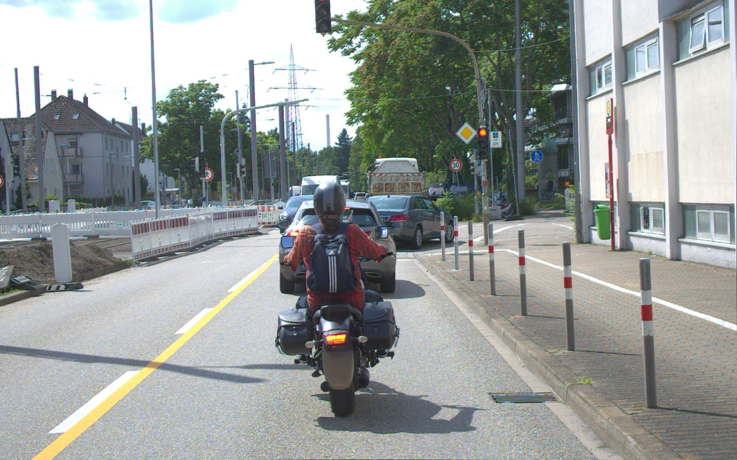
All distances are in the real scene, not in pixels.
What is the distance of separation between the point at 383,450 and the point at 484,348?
5224 millimetres

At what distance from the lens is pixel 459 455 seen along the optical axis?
8045 mm

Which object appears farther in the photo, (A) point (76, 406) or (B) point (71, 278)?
(B) point (71, 278)

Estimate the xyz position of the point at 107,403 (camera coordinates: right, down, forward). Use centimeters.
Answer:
(-196, 134, 997)

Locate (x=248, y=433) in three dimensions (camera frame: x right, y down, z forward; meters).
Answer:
(-0.77, 1.36, 8.66)

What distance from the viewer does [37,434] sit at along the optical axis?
8777 mm

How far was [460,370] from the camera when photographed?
1170 cm

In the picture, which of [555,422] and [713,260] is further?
[713,260]

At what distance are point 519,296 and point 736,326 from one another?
4.98 meters

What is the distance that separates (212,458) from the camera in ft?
25.8

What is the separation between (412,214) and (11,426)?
83.4 ft

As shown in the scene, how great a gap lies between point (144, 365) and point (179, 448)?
4112 mm

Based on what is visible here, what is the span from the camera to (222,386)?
35.4 feet

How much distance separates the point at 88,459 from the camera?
787 cm

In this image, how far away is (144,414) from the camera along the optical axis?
370 inches

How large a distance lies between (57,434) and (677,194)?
56.3ft

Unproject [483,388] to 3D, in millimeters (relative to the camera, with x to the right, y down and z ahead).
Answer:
(943, 1309, 10617)

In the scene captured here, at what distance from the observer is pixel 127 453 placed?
314 inches

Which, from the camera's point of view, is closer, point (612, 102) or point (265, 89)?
point (612, 102)

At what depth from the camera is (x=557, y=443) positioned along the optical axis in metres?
8.37

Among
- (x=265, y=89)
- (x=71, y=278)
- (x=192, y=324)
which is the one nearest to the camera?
(x=192, y=324)

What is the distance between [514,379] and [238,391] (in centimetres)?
241

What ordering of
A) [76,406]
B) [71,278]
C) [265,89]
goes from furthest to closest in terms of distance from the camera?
[265,89] > [71,278] > [76,406]
